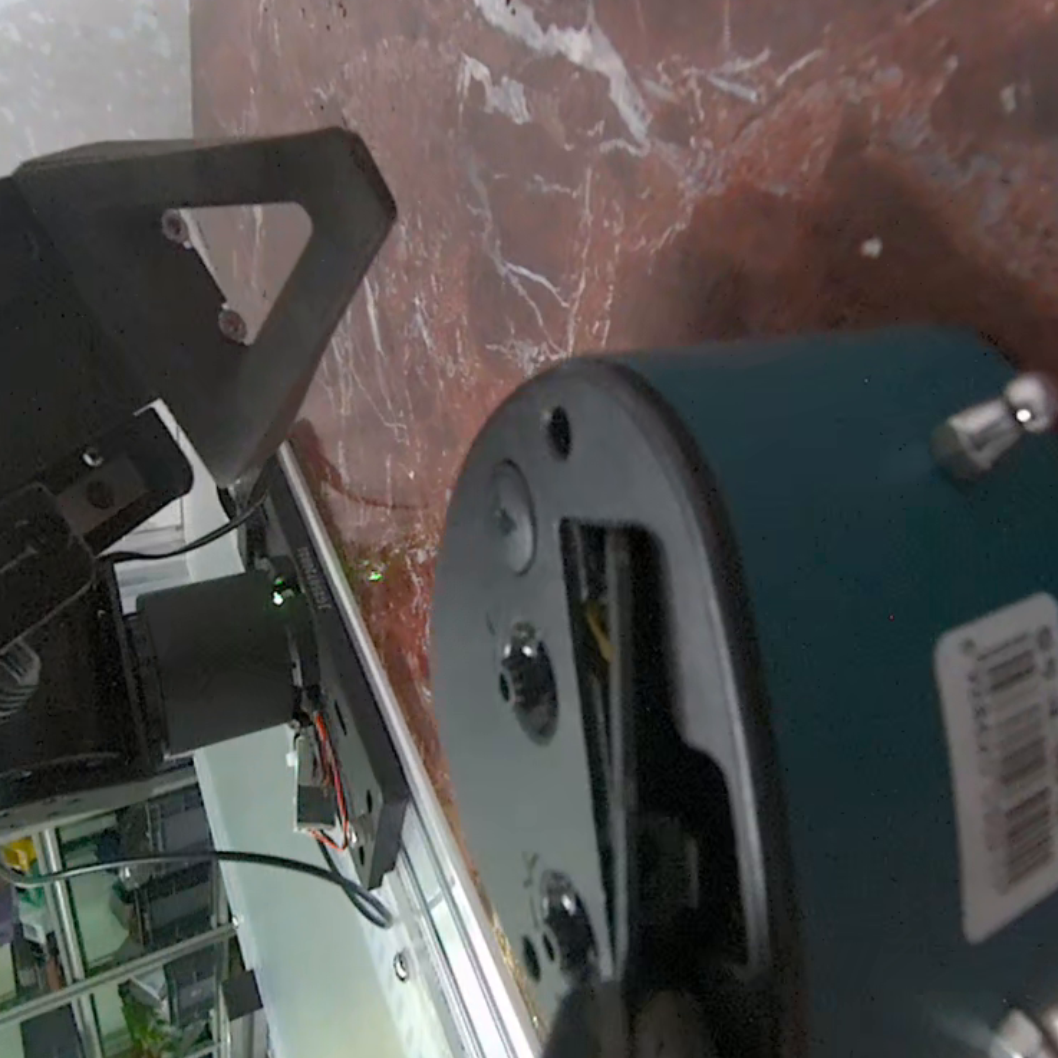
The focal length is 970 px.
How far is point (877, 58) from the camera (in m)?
0.126
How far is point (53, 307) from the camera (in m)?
0.187
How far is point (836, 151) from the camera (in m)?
0.134
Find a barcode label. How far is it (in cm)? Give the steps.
Position in the image: (992, 661)
Edge pixels: (997, 611), (1029, 908)
Apparent span = sqrt((1029 - 997)^2 + (908 - 611)^2) = 299 px
Real span: about 2.8 cm
Depth = focal length * real span / apparent span = 970 * 2.8 / 299 = 9.1 cm
